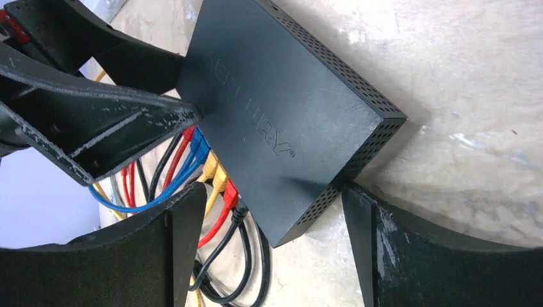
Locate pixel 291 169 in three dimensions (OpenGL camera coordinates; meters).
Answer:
(0.008, -0.006, -0.141)

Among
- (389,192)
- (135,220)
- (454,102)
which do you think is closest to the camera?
(135,220)

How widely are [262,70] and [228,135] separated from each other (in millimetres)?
46

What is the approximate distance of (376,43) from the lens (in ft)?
0.435

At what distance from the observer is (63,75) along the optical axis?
0.150 metres

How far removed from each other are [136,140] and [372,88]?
0.146m

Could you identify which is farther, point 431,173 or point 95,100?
point 95,100

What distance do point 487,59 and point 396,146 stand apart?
48mm

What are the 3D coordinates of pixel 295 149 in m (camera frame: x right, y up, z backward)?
(0.009, 0.004, -0.138)

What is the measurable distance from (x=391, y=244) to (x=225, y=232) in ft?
0.614

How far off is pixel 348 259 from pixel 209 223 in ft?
0.519

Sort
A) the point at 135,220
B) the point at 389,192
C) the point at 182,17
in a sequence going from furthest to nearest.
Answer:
the point at 182,17 > the point at 389,192 > the point at 135,220

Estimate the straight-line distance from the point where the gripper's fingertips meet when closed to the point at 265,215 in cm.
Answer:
1.2

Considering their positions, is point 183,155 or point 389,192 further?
point 183,155

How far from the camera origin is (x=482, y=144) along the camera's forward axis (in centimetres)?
10.6

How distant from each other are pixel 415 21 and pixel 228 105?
108mm

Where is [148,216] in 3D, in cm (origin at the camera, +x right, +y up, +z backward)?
(-4.4, -2.0, -9.4)

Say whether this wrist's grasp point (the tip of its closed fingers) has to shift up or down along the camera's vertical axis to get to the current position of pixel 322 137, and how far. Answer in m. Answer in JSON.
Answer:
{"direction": "up", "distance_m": 0.035}

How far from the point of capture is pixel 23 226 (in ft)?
2.162

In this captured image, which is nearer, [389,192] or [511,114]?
[511,114]

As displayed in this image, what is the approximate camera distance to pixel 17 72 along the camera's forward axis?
13.3cm

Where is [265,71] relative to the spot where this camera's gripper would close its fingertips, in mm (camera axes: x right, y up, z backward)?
(-4, 72, 0)

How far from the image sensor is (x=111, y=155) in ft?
0.588

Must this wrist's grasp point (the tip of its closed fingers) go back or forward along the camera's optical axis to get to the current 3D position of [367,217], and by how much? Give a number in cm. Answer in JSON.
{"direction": "back", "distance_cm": 4.0}

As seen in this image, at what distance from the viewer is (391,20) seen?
0.126 meters

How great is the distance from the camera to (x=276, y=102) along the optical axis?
14.5 cm

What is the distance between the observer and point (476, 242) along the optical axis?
0.229 feet
